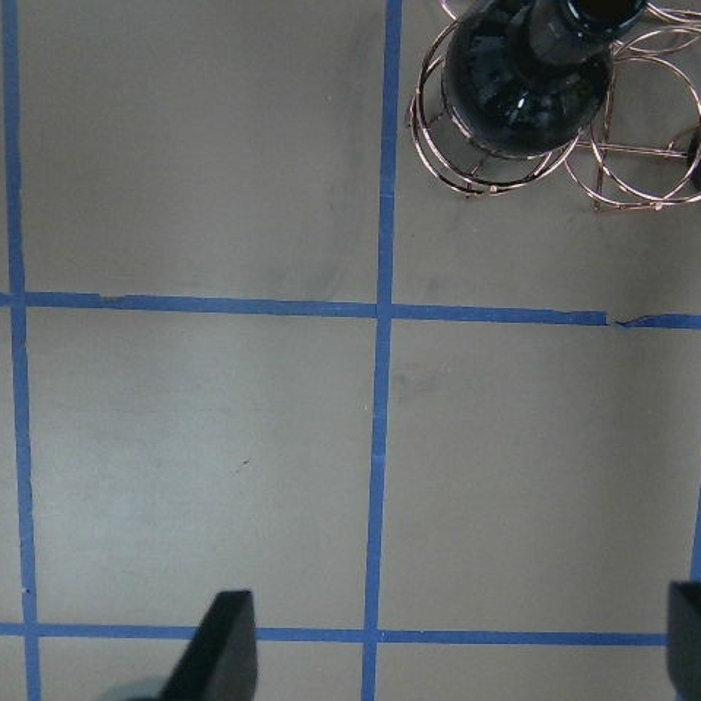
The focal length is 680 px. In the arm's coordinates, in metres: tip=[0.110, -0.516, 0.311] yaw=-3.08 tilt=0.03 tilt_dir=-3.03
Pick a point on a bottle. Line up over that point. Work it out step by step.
Bottle: at (527, 62)
Going straight down, the gripper lands at: (411, 393)
Error right in the picture ~ 0.041 m
Error up in the picture ~ 0.159 m
Picture right, in the arm's axes = (cos(yaw), sin(yaw)) = (cos(-3.08), sin(-3.08)) = (-0.998, -0.062)
Picture up, in the arm's axes = (-sin(yaw), cos(yaw)) = (0.062, -0.998)
Move = error right * picture right + error up * picture up = 0.041 * (-0.998, -0.062) + 0.159 * (0.062, -0.998) = (-0.031, -0.161) m
Goal = tip + move = (0.110, -0.516) + (-0.031, -0.161) = (0.079, -0.677) m
Length of the move = sqrt((-0.031)**2 + (-0.161)**2) = 0.164 m
Lined up already (within 0.02 m)? 0.164 >= 0.02, so no
